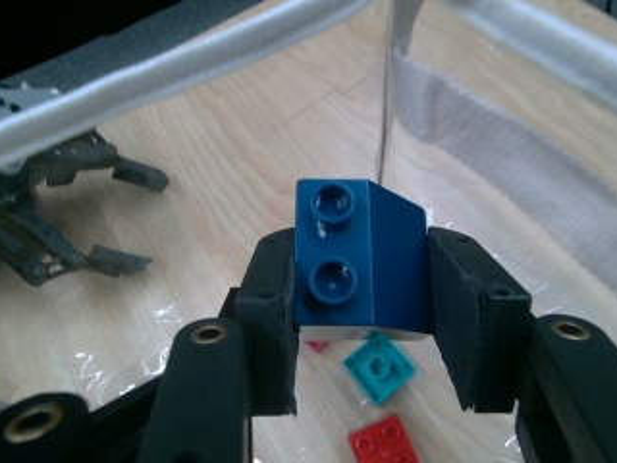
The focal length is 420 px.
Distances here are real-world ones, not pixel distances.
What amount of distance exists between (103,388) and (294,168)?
0.208 m

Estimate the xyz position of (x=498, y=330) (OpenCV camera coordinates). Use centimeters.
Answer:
(3.3, 1.7, 7.0)

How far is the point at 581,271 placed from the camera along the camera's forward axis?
278 mm

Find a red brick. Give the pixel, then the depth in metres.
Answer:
[388, 444], 0.229 metres

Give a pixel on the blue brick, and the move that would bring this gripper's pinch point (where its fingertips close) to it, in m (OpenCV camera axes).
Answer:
(363, 242), offset (-0.002, -0.004, -0.022)

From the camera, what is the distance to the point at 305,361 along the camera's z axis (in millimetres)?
274

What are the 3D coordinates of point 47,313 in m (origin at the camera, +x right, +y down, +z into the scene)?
(-0.189, 0.060, 0.311)

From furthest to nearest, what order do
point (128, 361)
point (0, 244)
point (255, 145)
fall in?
point (255, 145)
point (128, 361)
point (0, 244)

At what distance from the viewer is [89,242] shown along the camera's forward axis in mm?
335

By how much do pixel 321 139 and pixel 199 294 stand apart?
6.25 inches

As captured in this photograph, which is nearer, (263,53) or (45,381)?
(263,53)

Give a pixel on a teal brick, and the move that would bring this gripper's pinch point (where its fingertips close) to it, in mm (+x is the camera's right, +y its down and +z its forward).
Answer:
[380, 365], offset (29, 73, 136)

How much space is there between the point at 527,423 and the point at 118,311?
0.296 meters

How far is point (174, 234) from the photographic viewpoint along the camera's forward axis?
1.084 feet

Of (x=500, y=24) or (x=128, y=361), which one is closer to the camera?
(x=500, y=24)

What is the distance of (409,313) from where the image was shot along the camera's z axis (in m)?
0.093

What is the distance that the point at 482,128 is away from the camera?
14.4 centimetres

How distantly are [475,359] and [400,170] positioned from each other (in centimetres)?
27.1

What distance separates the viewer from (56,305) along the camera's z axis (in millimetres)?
314

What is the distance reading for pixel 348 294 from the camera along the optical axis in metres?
0.085
